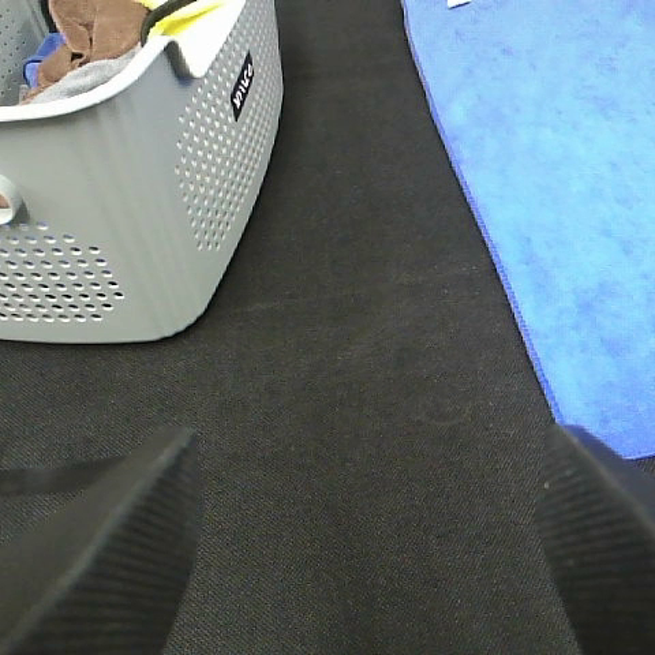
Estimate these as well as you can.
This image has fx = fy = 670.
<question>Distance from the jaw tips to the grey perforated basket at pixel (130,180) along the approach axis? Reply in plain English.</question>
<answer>0.262 meters in the pointing direction.</answer>
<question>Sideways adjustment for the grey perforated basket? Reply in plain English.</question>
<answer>That's 0.124 meters to the left.</answer>
